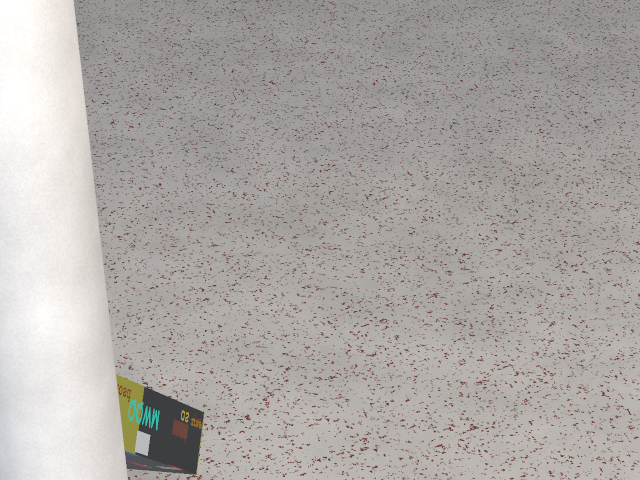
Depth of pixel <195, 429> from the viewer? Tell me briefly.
Estimated at 105.3 cm.

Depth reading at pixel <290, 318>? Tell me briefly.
126.9 cm or so.

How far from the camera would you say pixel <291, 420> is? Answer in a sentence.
The camera is 114.9 cm from pixel <291, 420>.

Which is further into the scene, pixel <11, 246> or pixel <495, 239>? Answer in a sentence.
Pixel <495, 239> is farther.

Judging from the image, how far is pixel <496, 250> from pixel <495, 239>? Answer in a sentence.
My estimate is 1.9 cm.

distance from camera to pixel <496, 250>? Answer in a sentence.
It's 137.9 cm away.

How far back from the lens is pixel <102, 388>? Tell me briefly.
60.1 cm from the camera.

